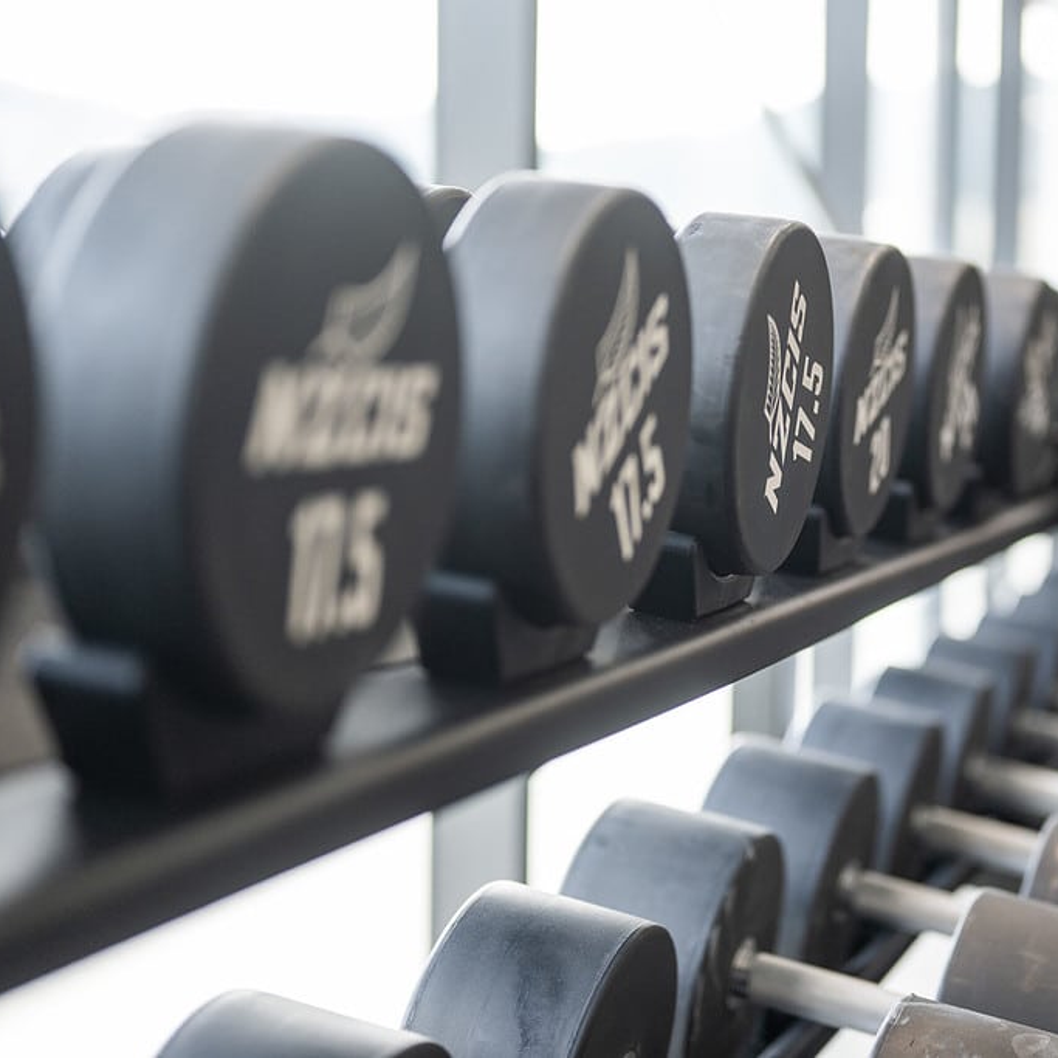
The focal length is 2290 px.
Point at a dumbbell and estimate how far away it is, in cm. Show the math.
Pixel: (234, 443)
Opposite edges: (191, 786), (276, 130)
Size in pixels = √((276 - 191)² + (786 - 130)²) = 661 px
True size ≈ 20.1 cm
Depth = focal length · true size / size in pixels = 2290 · 20.1 / 661 = 69.6 cm
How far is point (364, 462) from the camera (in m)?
0.737
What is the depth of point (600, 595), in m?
0.885
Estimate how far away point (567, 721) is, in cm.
89.5
